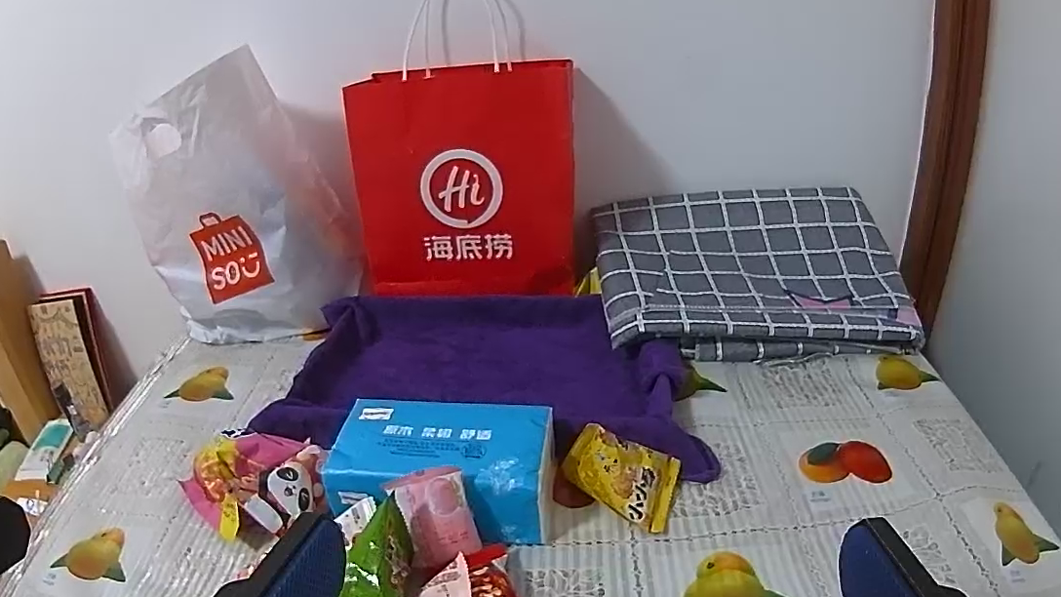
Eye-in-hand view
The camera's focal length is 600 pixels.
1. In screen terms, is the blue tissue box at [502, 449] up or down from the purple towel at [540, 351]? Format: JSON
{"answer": "down"}
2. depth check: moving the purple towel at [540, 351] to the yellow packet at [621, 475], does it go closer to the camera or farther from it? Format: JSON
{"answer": "closer"}
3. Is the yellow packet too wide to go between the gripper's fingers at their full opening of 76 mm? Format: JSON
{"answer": false}
